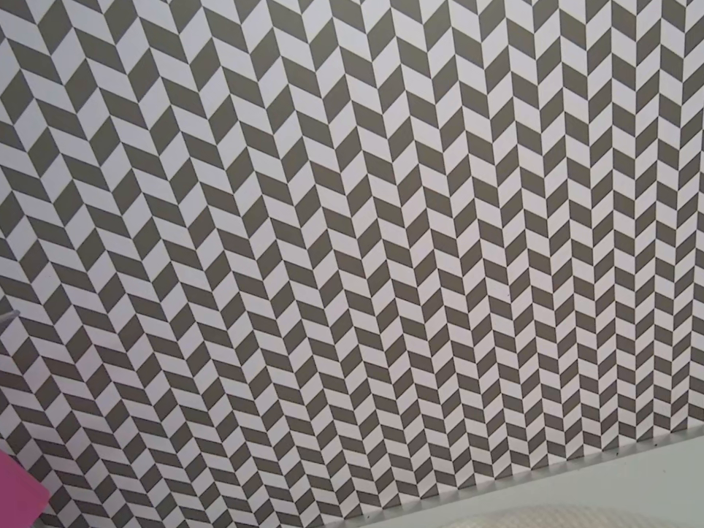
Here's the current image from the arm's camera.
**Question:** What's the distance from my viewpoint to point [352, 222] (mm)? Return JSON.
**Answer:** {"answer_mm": 496}

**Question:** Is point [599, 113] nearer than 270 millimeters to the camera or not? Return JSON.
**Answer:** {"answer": false}

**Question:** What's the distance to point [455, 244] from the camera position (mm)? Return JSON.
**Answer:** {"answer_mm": 498}

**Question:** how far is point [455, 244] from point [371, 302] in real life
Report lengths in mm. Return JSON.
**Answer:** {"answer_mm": 105}

